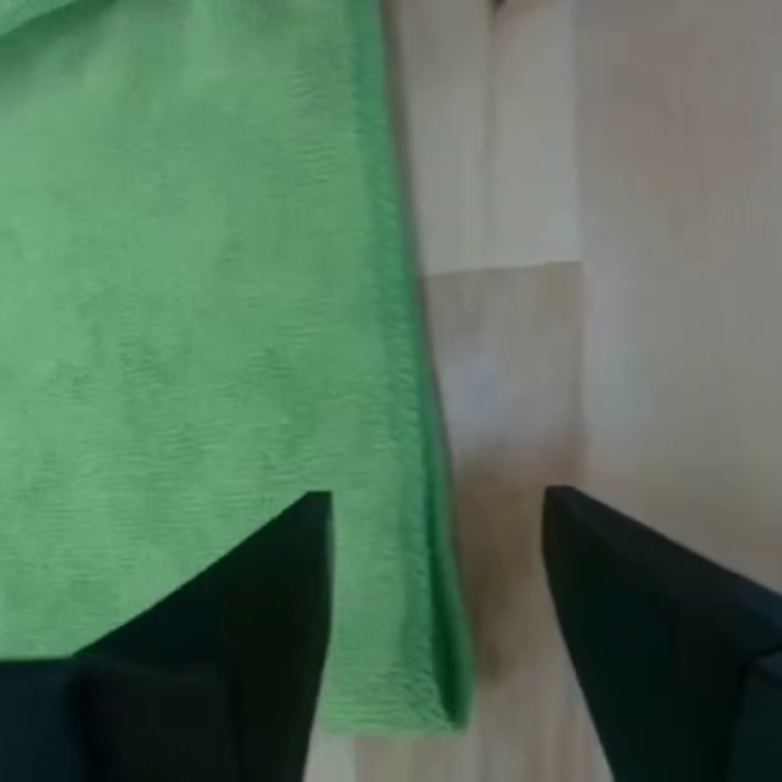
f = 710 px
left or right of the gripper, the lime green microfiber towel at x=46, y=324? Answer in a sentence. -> With the gripper as reference, the lime green microfiber towel at x=46, y=324 sits to the left.
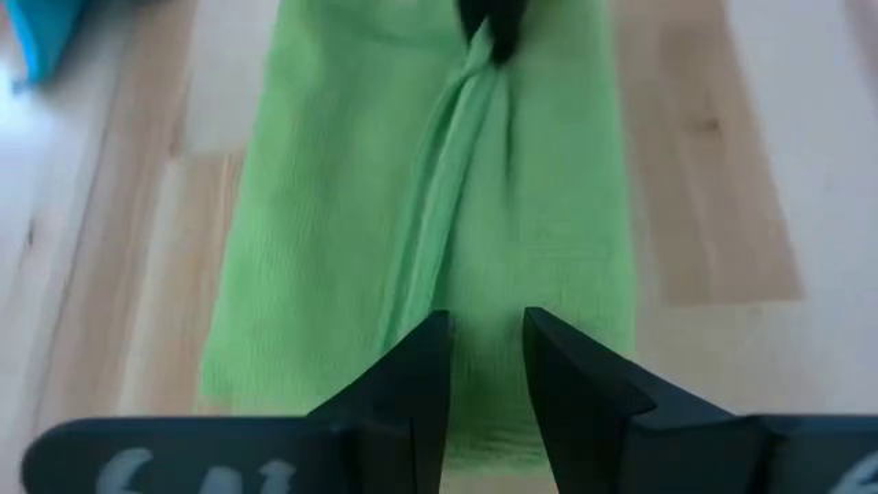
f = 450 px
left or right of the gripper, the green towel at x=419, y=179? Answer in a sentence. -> With the gripper as reference, the green towel at x=419, y=179 sits to the left.
